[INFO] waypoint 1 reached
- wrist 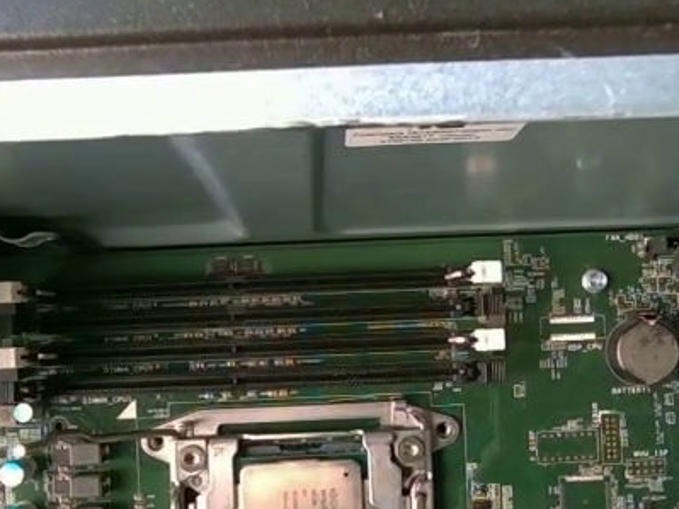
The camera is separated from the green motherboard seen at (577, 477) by 22 cm.
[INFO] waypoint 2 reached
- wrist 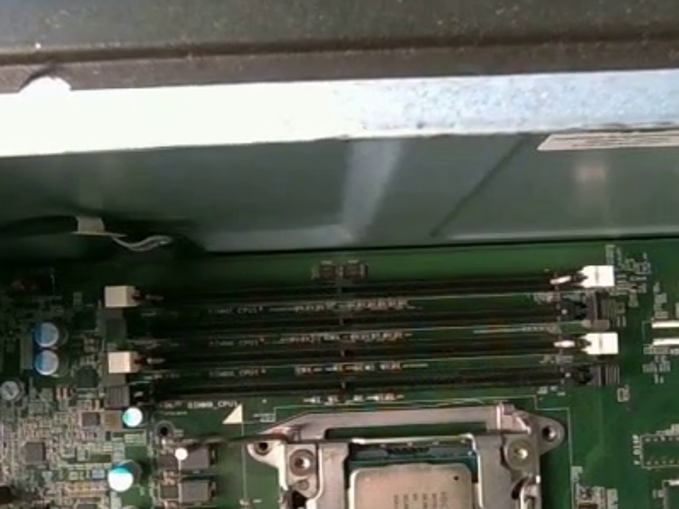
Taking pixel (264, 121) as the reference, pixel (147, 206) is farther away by 10 cm.
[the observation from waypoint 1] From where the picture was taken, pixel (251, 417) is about 21 cm away.
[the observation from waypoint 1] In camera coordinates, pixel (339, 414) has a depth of 21 cm.
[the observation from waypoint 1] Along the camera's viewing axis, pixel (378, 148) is 13 cm out.
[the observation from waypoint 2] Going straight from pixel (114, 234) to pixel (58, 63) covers 12 cm.
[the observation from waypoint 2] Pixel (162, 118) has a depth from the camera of 8 cm.
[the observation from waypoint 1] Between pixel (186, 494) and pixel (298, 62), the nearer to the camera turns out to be pixel (298, 62).
